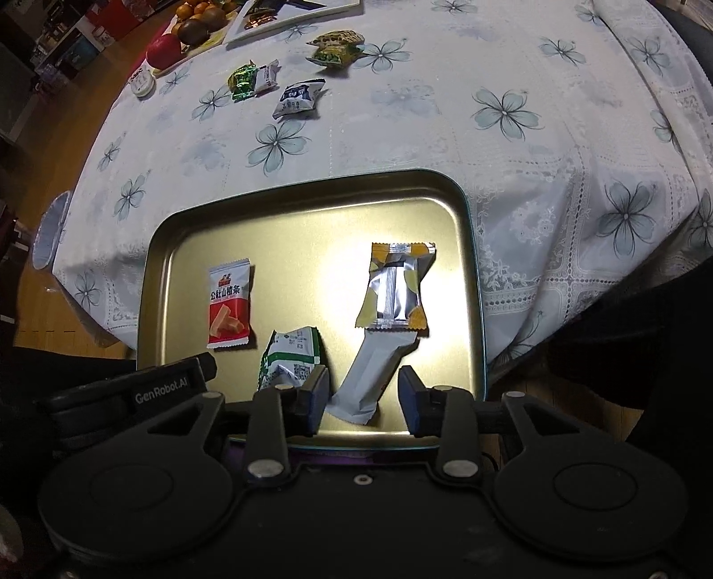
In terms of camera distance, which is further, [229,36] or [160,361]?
[229,36]

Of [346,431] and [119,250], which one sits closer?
[346,431]

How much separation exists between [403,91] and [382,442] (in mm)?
354

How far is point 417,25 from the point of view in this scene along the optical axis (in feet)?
1.187

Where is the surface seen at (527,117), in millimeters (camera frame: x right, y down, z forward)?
(172, -185, 287)

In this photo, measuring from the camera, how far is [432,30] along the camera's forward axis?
35.3 cm

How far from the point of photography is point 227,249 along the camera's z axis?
30.9 cm

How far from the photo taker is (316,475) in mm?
56

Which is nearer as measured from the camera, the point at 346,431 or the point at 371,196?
the point at 346,431

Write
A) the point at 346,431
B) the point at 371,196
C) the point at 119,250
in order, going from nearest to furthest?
the point at 346,431, the point at 371,196, the point at 119,250

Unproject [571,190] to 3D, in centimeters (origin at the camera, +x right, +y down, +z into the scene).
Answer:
(18.6, -9.2, 24.8)

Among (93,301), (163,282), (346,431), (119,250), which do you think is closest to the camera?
(346,431)

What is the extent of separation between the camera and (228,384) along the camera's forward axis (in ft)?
0.900

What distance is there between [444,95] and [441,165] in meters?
0.104

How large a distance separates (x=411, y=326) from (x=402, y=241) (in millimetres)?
77

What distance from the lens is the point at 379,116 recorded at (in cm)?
32.2

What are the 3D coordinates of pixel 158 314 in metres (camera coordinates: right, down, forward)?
(-0.218, 0.024, 0.303)

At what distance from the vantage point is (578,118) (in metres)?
0.270

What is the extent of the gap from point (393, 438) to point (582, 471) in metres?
0.199

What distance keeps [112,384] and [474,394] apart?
221 mm

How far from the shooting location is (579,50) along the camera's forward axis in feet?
0.979

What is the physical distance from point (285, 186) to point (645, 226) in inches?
13.95

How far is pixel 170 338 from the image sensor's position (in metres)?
0.300
